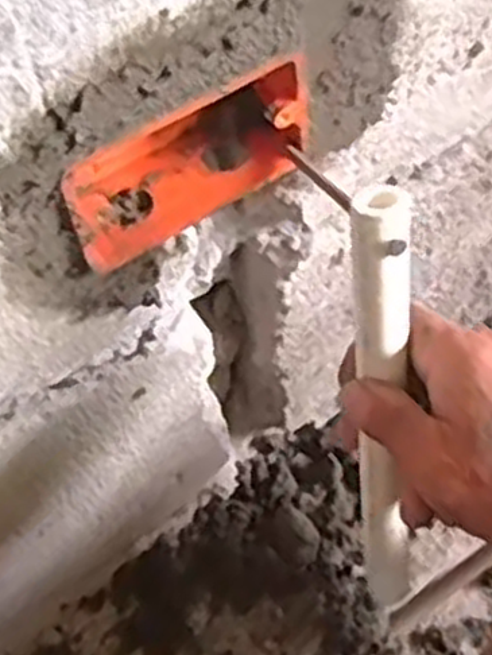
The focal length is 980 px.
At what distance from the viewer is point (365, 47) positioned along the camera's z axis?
38.5 centimetres

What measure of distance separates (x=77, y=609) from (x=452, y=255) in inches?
12.57

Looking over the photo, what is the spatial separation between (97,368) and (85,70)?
0.175m

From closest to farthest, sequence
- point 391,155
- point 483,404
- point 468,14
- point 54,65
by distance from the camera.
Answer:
point 54,65, point 483,404, point 468,14, point 391,155

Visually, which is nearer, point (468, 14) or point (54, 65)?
point (54, 65)

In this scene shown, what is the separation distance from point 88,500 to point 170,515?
0.092 m

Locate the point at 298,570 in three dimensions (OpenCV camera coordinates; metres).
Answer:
(0.033, 0.149, 0.621)

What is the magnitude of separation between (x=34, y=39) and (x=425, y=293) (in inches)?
14.79

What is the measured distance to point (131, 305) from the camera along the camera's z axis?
0.417 m

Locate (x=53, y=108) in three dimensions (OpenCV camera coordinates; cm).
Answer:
(-6.3, -7.1, 31.5)

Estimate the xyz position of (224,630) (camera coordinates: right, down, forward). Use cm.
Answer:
(-1.3, 18.4, 61.9)

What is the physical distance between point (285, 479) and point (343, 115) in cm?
30.9

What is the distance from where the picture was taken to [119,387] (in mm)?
474

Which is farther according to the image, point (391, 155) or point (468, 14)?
point (391, 155)

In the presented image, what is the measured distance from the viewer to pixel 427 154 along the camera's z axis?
1.590 ft

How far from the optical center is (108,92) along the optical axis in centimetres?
32.2

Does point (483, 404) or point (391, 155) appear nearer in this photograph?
point (483, 404)

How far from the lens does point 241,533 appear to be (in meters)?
0.628

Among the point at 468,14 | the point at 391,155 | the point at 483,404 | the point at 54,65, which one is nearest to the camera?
the point at 54,65

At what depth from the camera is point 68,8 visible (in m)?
0.289

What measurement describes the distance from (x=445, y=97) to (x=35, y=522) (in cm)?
30.3

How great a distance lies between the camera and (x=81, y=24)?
296mm

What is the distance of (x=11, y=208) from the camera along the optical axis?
33.8cm
